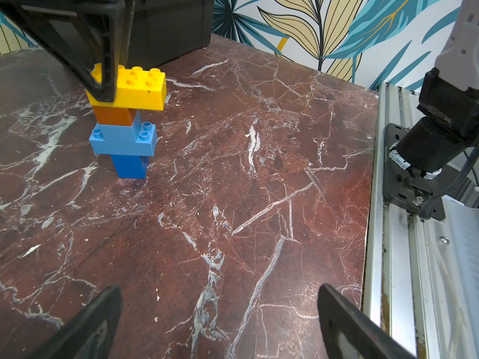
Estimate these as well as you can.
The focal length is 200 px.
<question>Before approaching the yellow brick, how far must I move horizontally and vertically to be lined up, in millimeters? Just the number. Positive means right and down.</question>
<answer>(-66, -75)</answer>
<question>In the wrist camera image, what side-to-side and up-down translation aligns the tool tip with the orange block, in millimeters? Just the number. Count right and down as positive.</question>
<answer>(-94, -50)</answer>
